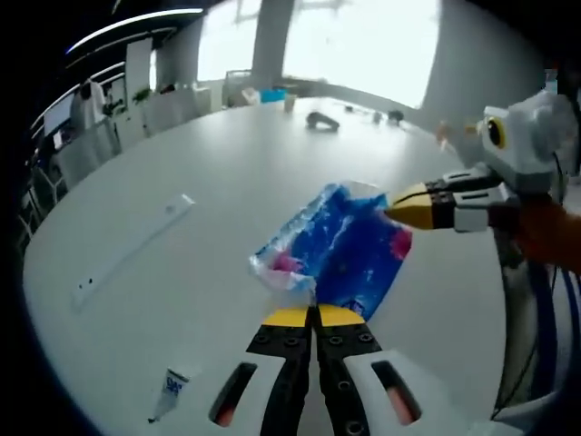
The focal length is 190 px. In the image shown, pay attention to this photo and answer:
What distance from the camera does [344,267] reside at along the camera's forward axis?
144 millimetres

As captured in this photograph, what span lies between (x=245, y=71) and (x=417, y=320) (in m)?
1.978

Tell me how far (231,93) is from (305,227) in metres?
1.576

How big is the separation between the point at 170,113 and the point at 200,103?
181.4 centimetres

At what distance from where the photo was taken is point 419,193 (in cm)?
16.0

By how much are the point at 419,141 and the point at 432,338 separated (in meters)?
0.977

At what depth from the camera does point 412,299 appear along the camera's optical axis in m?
0.207

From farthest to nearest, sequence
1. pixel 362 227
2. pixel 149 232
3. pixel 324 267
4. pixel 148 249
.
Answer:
pixel 149 232
pixel 148 249
pixel 362 227
pixel 324 267

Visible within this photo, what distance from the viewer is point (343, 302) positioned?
0.424ft

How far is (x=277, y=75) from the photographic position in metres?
1.998

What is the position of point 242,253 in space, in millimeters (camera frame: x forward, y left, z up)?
(230, 82, -38)

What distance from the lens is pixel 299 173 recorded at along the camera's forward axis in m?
0.385

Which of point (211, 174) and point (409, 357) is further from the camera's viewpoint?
point (211, 174)

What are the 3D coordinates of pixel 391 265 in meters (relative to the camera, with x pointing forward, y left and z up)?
(0.158, -0.074, -0.037)

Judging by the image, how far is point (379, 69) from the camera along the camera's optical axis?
1.446 metres

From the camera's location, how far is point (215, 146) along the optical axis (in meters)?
0.452

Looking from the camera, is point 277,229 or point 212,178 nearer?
point 277,229

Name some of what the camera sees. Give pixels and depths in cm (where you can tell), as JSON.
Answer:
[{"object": "blue packet", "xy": [338, 247], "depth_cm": 14.7}, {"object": "white table", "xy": [200, 154], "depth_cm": 41.3}, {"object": "white ruler", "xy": [133, 247]}]
